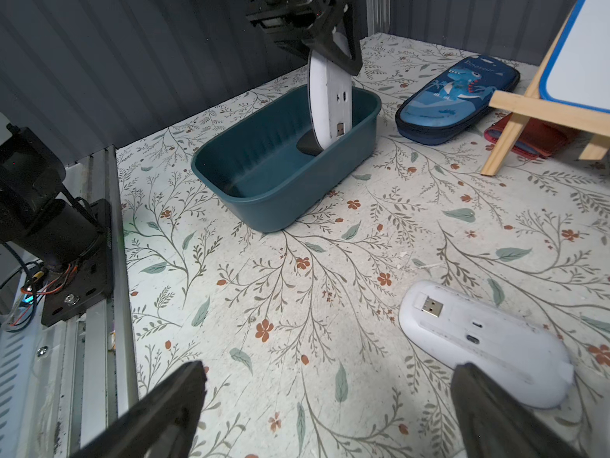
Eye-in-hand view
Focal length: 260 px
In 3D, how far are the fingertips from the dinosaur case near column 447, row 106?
0.376 m
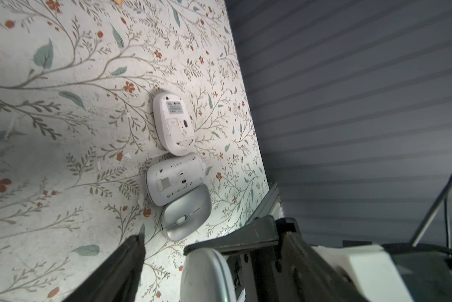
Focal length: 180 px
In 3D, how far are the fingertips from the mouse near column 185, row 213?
0.189 m
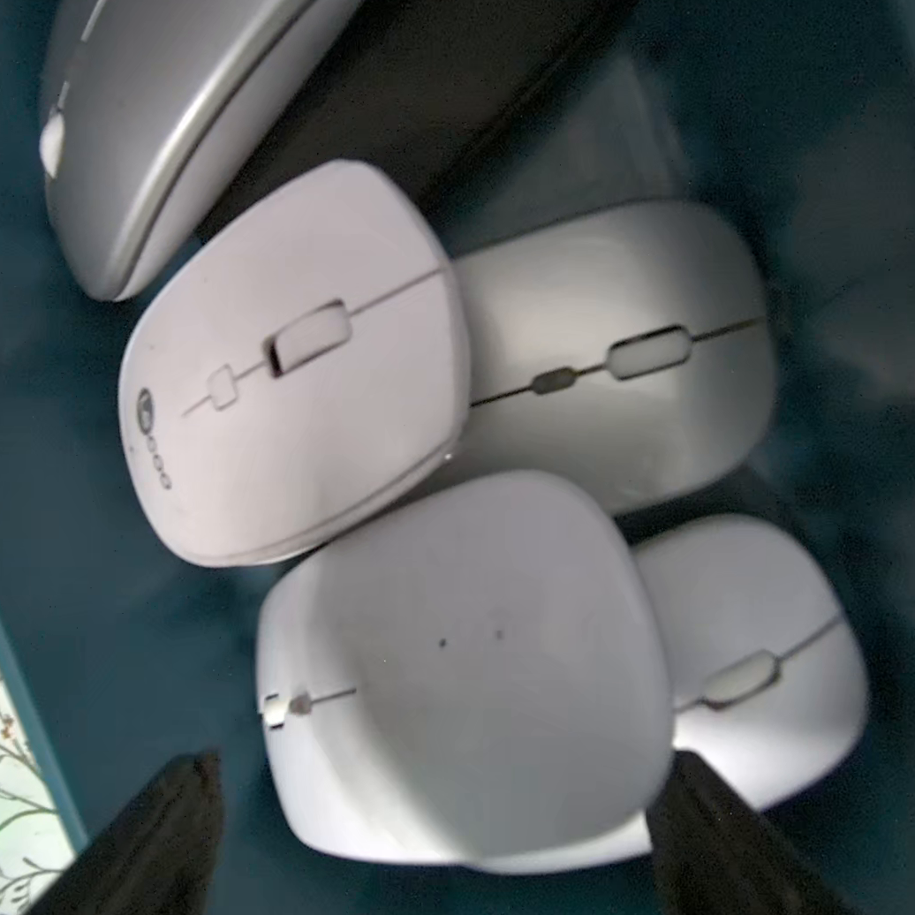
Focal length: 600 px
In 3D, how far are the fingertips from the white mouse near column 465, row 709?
0.012 m
